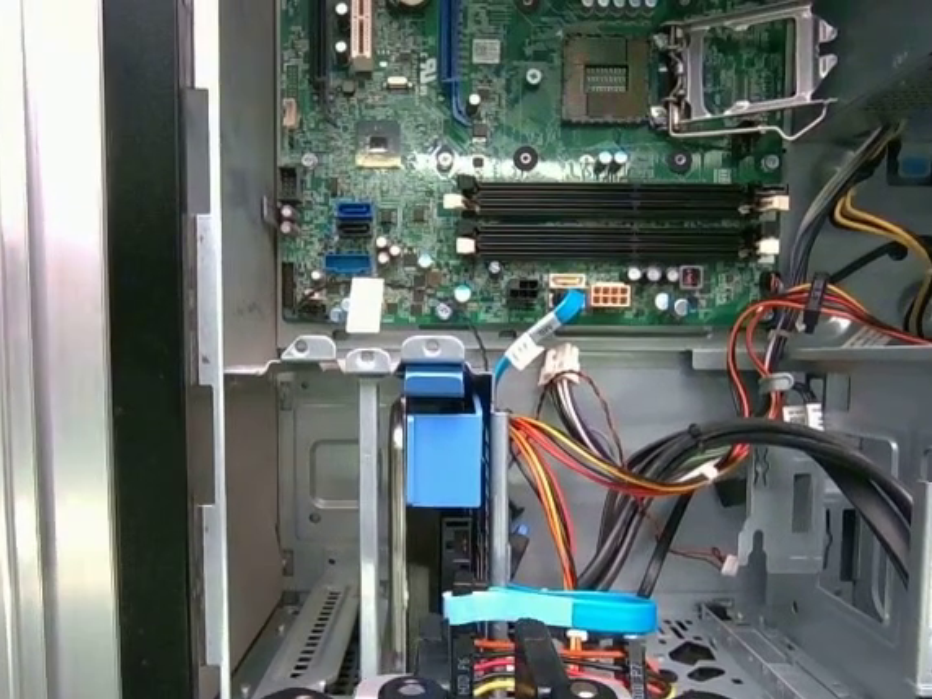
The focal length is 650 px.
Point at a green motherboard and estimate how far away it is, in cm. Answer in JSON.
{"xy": [543, 96], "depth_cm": 31.1}
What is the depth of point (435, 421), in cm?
17.9
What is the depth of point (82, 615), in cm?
34.7
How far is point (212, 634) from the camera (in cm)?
17.4
